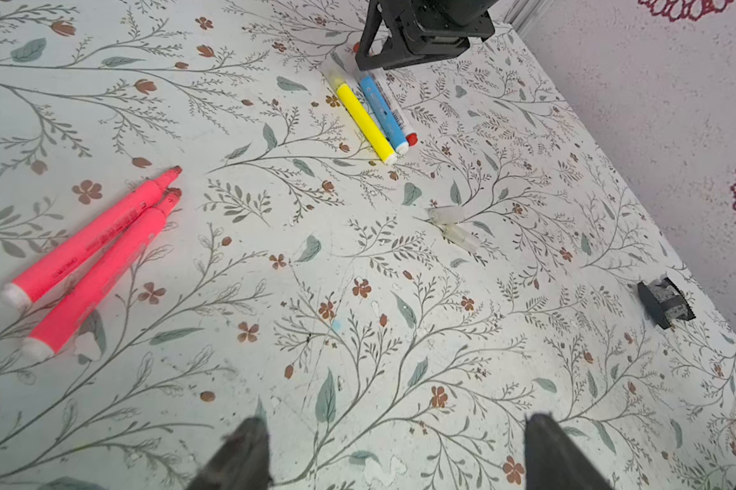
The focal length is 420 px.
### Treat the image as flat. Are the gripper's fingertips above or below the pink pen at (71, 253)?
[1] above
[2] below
2

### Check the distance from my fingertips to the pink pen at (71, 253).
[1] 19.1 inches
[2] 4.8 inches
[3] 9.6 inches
3

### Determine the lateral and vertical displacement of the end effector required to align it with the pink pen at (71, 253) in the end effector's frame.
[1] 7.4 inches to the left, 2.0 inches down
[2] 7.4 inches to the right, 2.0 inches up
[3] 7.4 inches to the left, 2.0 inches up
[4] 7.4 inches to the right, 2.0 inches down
1

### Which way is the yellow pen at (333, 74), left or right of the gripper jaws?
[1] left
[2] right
1

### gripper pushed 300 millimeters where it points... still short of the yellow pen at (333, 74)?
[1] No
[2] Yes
2

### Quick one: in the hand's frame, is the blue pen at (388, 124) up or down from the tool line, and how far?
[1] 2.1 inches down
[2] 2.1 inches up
1

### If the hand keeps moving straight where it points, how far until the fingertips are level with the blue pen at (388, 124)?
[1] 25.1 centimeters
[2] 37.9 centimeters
2

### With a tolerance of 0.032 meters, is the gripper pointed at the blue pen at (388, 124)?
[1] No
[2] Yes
1

